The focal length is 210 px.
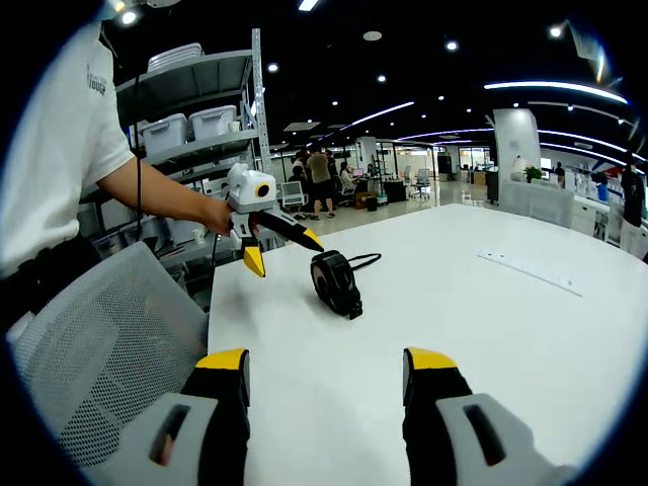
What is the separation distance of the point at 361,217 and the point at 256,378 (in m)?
3.810

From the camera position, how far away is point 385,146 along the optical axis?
5.296m

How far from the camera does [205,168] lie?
1.949 m

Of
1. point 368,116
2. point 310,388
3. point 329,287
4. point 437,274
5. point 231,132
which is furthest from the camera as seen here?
point 368,116

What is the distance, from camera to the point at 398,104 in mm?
3963

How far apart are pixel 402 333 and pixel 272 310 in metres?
0.215

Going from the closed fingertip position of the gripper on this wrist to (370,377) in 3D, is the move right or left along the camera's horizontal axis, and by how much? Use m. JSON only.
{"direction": "right", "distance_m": 0.042}

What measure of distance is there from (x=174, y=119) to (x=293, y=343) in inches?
50.68

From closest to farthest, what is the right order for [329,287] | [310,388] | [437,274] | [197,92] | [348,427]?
[348,427]
[310,388]
[329,287]
[437,274]
[197,92]

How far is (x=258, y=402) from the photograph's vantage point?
17.8 centimetres

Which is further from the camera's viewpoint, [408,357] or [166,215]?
[166,215]

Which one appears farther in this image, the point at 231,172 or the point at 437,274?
the point at 437,274

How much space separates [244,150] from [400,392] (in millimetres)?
1636

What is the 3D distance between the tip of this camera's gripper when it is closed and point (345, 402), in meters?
0.103

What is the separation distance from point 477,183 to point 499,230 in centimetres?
595.5

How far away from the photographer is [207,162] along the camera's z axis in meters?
1.336

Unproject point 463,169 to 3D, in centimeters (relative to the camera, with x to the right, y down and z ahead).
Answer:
(395.8, -234.3, 502.3)

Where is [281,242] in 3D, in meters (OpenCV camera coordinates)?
(-0.238, -0.038, 1.102)

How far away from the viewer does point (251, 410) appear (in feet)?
0.549

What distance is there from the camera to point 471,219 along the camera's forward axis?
0.697 metres

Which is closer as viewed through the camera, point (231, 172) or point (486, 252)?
point (231, 172)

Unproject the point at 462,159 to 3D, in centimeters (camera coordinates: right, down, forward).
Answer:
(391.9, -263.2, 493.3)

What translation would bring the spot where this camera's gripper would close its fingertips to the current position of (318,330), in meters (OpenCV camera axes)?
(-0.017, 0.052, 0.162)

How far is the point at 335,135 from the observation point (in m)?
5.603

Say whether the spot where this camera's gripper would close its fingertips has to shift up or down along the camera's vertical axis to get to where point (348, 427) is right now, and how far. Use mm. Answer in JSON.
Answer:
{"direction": "down", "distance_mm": 100}

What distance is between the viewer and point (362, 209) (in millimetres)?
4526

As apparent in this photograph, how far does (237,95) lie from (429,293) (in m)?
1.822
